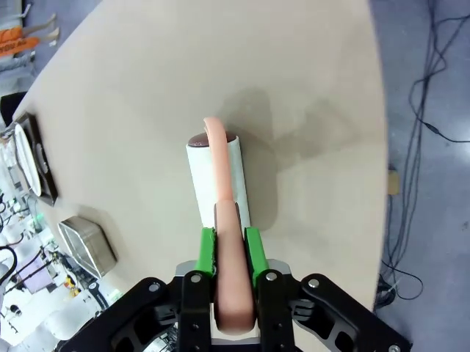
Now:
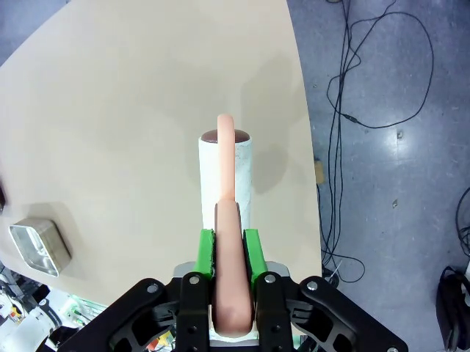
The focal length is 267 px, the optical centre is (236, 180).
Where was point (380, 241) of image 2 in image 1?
[443, 263]
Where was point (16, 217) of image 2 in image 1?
[68, 212]
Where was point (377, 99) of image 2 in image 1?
[461, 110]
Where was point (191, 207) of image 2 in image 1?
hidden
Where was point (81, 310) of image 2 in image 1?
hidden
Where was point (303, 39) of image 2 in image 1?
[386, 34]
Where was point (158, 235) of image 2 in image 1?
hidden
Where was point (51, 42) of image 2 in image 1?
[88, 46]
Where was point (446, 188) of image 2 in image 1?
out of view
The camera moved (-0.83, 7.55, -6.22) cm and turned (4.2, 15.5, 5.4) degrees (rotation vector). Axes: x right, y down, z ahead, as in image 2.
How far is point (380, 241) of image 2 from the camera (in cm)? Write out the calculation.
In image 1: (443, 263)
Lens distortion: too large to triangulate
Depth by eye ≈ 122.0 cm
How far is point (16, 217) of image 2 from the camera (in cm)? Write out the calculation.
In image 1: (68, 212)
Lens distortion: too large to triangulate
Depth by eye ≈ 53.9 cm
